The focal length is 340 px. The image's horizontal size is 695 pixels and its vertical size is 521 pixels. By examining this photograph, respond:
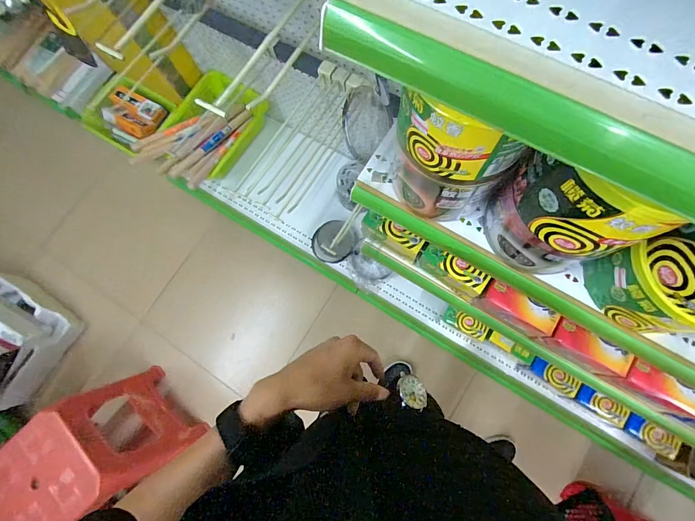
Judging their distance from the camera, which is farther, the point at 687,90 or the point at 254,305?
the point at 254,305

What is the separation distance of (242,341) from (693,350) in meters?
1.296

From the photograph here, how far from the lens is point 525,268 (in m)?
0.424

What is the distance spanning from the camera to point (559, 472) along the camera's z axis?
1.133 m

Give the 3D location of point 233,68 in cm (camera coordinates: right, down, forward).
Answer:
(-44.5, -75.2, 134.4)

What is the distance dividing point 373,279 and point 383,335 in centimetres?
27.5

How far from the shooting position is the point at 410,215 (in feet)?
1.613

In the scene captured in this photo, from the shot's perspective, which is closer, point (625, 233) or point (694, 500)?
point (625, 233)

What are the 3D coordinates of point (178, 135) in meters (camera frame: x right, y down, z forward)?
(-0.603, -0.448, 1.230)

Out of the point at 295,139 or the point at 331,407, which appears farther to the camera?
the point at 295,139

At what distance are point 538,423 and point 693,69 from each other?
4.103 ft

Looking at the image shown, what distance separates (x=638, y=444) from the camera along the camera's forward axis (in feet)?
3.324

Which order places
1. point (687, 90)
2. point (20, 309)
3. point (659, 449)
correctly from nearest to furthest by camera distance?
point (687, 90) < point (659, 449) < point (20, 309)

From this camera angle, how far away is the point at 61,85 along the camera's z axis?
1.491 metres

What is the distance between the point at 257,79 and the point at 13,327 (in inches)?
45.72

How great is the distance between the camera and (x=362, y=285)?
1.136m

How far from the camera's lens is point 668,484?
1091 millimetres

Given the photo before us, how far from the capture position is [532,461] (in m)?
1.158

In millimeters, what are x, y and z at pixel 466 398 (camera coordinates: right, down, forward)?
(435, 503, 1251)

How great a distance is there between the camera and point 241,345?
1376 millimetres

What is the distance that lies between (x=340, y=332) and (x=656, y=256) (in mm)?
1073

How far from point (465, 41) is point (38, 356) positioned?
1545mm

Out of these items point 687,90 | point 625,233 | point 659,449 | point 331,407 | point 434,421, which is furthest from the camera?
point 659,449
